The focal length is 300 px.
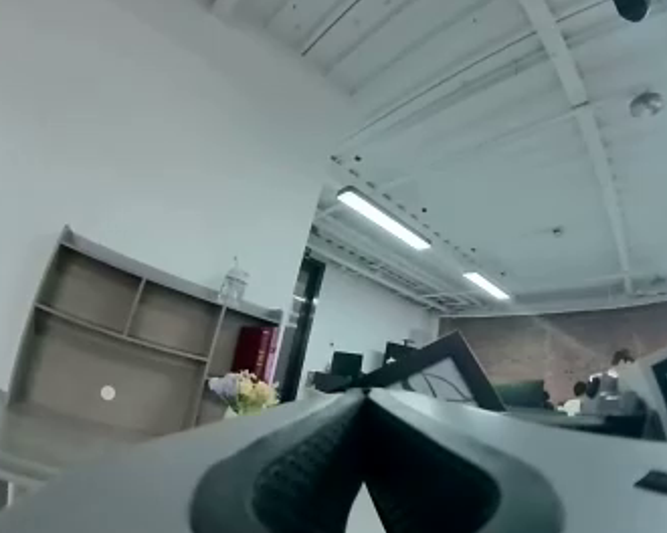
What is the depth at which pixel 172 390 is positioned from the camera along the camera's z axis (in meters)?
1.070

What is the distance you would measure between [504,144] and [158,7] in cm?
243.3

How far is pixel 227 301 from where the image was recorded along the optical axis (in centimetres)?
115.3

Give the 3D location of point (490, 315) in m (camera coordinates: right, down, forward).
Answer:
(2.835, 0.946, 5.127)

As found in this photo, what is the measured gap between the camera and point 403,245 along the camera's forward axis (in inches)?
154.43

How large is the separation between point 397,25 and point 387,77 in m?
0.387

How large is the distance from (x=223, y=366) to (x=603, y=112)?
266.4 cm

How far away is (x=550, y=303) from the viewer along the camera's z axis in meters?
4.352

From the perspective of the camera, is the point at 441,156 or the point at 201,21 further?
the point at 441,156

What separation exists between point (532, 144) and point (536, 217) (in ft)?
3.622

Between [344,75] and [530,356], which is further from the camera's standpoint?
[530,356]

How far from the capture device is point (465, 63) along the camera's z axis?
1.514m

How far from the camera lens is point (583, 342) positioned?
3.850 meters

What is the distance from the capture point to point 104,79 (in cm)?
100.1

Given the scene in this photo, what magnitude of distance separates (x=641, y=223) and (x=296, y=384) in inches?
181.01

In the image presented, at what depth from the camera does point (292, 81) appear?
5.363 feet

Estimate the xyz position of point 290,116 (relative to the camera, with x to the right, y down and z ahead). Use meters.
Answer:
(-0.256, -0.845, 1.591)

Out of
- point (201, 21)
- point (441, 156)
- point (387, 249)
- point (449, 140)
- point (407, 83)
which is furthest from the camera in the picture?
point (387, 249)

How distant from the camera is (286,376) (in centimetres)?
405.3

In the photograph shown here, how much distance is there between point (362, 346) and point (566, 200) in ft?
11.416

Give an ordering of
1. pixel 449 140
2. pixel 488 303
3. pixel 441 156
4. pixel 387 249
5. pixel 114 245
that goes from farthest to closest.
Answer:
pixel 488 303
pixel 387 249
pixel 441 156
pixel 449 140
pixel 114 245

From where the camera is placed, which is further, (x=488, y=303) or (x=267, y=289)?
(x=488, y=303)

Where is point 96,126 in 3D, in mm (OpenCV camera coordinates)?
(-964, -538, 988)
